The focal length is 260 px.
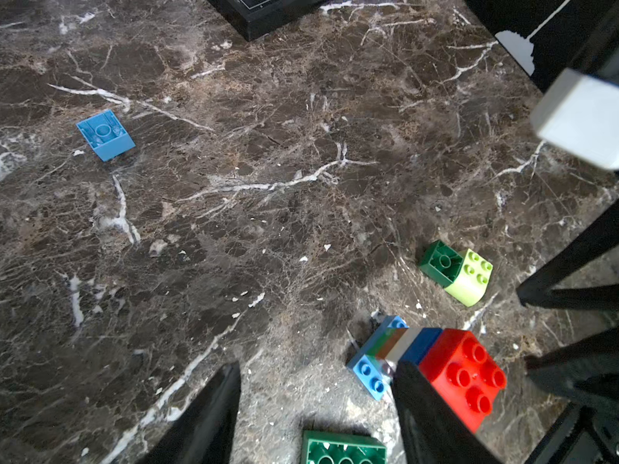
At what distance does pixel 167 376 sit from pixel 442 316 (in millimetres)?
263

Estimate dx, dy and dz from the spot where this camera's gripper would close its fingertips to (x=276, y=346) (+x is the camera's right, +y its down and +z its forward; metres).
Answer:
(-0.031, 0.048, 0.141)

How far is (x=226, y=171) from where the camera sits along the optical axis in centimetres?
28.0

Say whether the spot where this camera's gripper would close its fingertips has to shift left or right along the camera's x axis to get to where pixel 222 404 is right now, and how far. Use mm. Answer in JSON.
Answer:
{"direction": "left", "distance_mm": 28}

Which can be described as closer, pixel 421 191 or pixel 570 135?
pixel 570 135

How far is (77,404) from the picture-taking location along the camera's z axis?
201mm

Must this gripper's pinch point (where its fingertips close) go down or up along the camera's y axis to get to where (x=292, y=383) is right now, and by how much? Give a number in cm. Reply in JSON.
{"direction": "down", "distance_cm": 7.6}

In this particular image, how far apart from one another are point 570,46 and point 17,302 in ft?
2.632

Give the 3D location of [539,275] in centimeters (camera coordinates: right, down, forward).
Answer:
(13.8, 2.4, 15.4)

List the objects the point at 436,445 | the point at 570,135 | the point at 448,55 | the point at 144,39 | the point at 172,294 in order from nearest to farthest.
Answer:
the point at 436,445 → the point at 570,135 → the point at 172,294 → the point at 144,39 → the point at 448,55

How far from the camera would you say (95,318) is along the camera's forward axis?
219 mm

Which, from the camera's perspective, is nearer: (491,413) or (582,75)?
(582,75)

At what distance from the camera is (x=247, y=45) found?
0.339 metres

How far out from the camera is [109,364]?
212 mm

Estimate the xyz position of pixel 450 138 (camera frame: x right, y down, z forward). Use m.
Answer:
(0.197, -0.122, 0.357)

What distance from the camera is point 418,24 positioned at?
422 mm

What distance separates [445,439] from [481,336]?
0.882ft

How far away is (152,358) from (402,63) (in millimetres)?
463

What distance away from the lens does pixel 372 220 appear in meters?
0.295

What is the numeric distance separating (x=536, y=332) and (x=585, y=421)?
0.084 m

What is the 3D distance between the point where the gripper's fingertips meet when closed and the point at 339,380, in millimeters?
164

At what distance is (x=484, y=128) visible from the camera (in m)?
0.376

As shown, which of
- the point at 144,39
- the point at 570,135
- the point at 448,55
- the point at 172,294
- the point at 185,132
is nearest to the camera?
the point at 570,135

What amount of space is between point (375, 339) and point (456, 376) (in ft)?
0.324

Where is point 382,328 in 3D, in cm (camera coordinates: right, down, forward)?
(6.9, 8.5, 24.6)

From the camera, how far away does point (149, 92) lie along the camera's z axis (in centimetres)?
29.2

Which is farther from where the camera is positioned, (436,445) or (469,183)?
(469,183)
